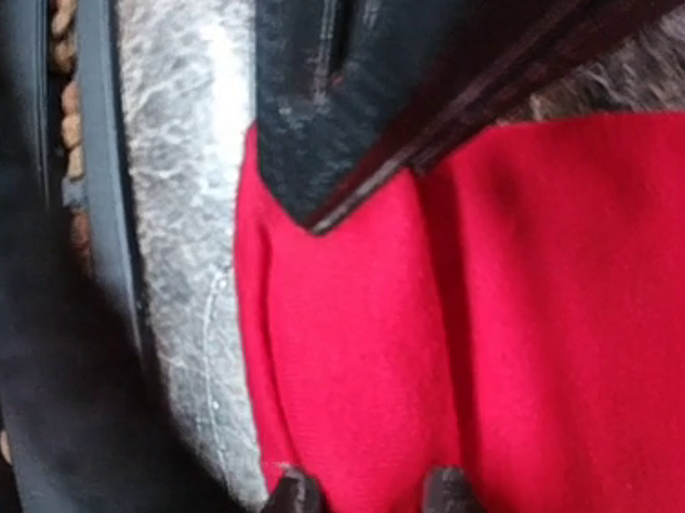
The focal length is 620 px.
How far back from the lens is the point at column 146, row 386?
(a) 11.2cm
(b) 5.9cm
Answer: a
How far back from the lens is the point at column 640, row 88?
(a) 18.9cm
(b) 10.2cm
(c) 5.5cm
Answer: b
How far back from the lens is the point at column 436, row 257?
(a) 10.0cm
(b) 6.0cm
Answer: a
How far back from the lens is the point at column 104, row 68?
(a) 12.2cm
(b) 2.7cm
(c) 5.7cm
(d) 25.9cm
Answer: a
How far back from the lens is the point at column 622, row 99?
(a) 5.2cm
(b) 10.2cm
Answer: b
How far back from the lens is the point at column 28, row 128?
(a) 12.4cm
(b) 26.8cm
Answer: a
